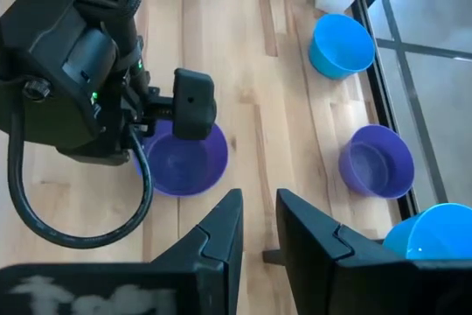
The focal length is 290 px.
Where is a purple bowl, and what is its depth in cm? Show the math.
Location: (377, 170)
Opposite edges: (340, 156), (413, 166)
Size in pixels = sqrt((413 - 340)^2 + (166 - 156)^2) = 74 px
Real size: about 12.1 cm
Depth = focal length * real size / size in pixels = 290 * 12.1 / 74 = 47.4 cm
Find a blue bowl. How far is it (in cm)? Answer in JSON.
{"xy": [342, 44], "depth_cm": 53.1}
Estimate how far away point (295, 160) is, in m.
0.447
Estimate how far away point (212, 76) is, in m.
0.456
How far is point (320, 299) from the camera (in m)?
0.068
